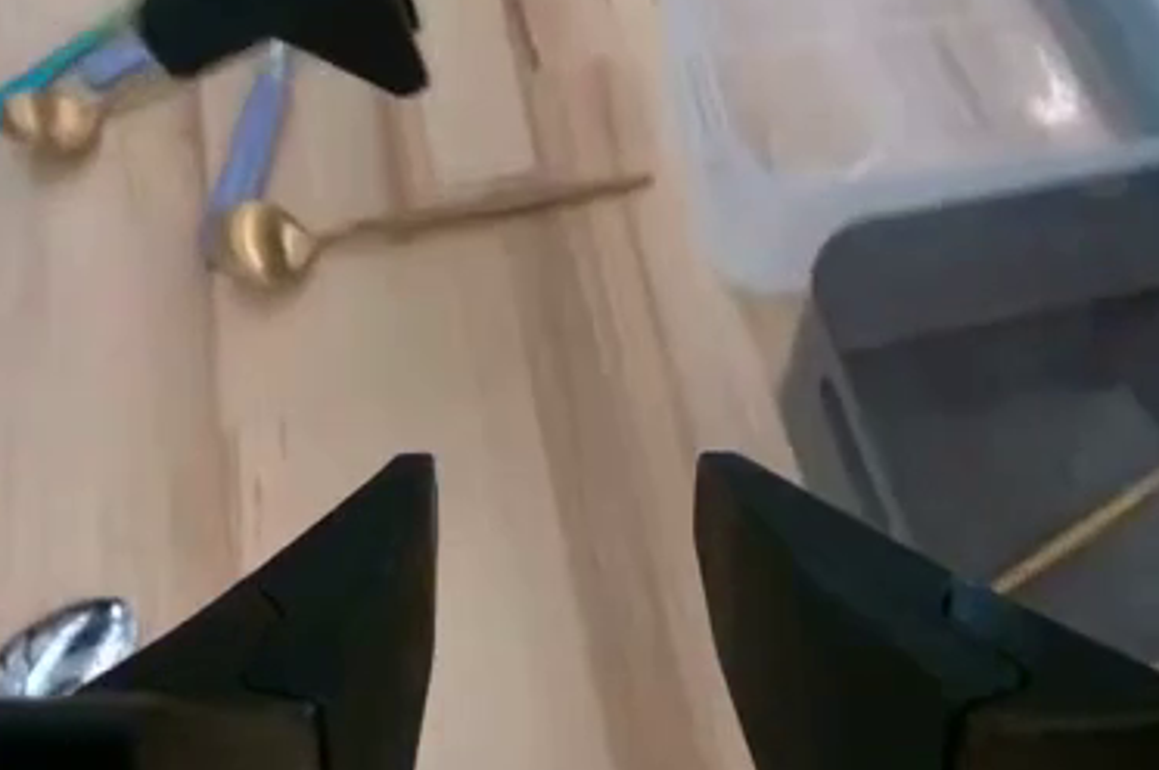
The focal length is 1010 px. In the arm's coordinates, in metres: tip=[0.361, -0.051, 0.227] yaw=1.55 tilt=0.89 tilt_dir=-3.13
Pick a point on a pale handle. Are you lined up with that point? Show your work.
Pale handle: at (1126, 501)
Going straight down, the gripper lands at: (542, 762)
Offset right in the image ≈ 0.204 m
Offset up in the image ≈ 0.083 m
Image right, in the arm's axes = (cos(yaw), sin(yaw)) = (cos(1.55), sin(1.55)) = (0.021, 1.000)
Image up, in the arm's axes = (-sin(yaw), cos(yaw)) = (-1.000, 0.021)
Move = offset right * image right + offset up * image up = 0.204 * (0.021, 1.000) + 0.083 * (-1.000, 0.021) = (-0.079, 0.206) m
Target = tip + move = (0.361, -0.051) + (-0.079, 0.206) = (0.282, 0.155) m
Length of the move = sqrt((-0.079)^2 + 0.206^2) = 0.221 m
Lined up (within 0.02 m)? 0.221 >= 0.02, so no
